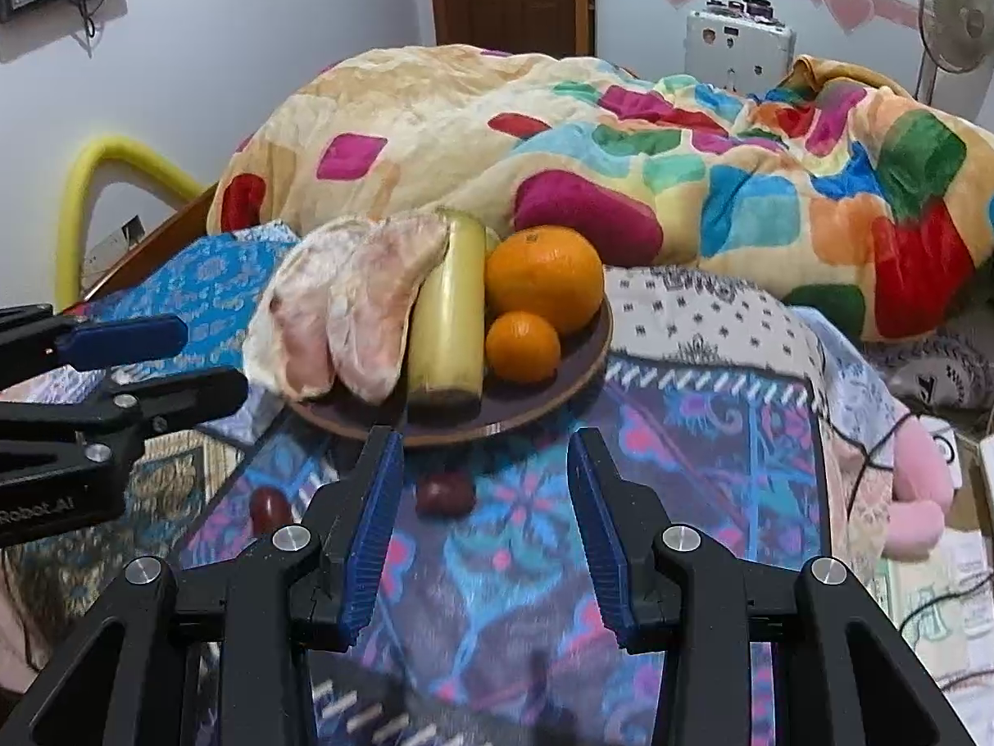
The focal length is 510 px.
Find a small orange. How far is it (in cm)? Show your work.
Pixel: (520, 341)
Edges: (485, 347), (560, 347)
Apparent span = 560 - 485 = 75 px
Actual span: about 3.5 cm
Distance = focal length * actual span / apparent span = 510 * 3.5 / 75 = 23.8 cm
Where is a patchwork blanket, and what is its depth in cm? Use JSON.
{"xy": [862, 204], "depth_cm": 45.1}
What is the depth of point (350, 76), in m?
0.755
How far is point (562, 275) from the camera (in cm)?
24.9
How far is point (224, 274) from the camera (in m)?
0.385
